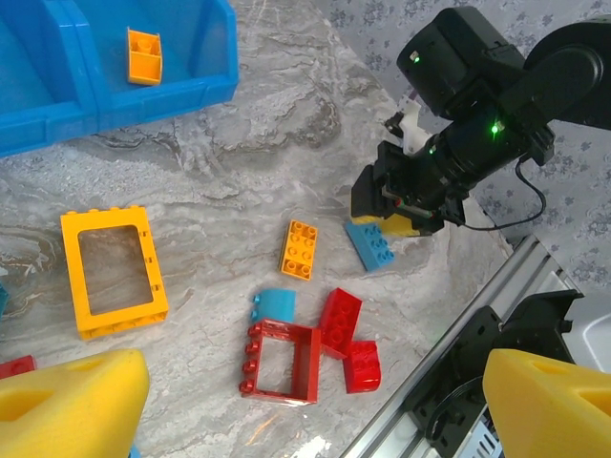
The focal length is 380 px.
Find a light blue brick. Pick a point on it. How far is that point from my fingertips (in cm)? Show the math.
Where the fingertips would meet: at (315, 370), depth ≈ 9.3 cm
Light blue brick: at (368, 239), depth ≈ 43.5 cm
Ahead = object depth − fingertip depth = 43.5 − 9.3 = 34.2 cm
Right of the fingertips ≈ 6.6 cm
Down from the fingertips ≈ -2.4 cm
Distance = √(ahead² + right² + down²) = √(34.2² + 6.6² + (-2.4)²) = 34.9 cm
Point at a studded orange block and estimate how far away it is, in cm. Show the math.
Pixel: (300, 240)
Opposite edges: (284, 246), (313, 253)
Span in pixels = √((313 − 284)² + (253 − 246)²) = 30 px
Real span ≈ 3.1 cm
Depth = focal length × real span ÷ span in pixels = 380 × 3.1 ÷ 30 = 39.3 cm
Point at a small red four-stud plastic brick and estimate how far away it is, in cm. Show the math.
Pixel: (361, 364)
Opposite edges: (359, 340), (364, 391)
Span in pixels = √((364 − 359)² + (391 − 340)²) = 51 px
Real span ≈ 4.8 cm
Depth = focal length × real span ÷ span in pixels = 380 × 4.8 ÷ 51 = 35.8 cm
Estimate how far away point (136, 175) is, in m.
0.371
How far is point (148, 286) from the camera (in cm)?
33.0
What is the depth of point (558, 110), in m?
0.239
